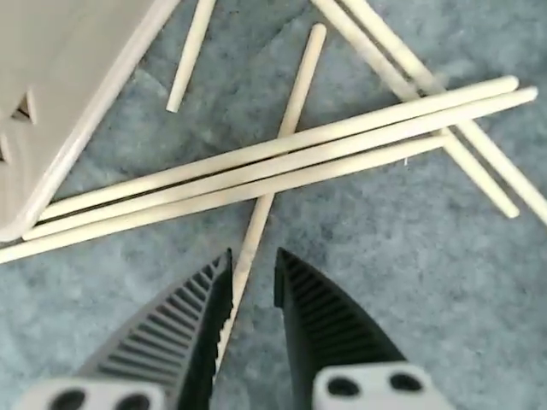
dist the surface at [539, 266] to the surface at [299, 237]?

~8.5 cm

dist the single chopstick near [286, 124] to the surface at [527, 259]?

~9.8 cm

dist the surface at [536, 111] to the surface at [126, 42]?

~14.3 cm

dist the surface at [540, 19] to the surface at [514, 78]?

~2.0 cm

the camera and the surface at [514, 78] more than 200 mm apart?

no

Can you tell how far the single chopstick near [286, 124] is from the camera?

~13.7 cm

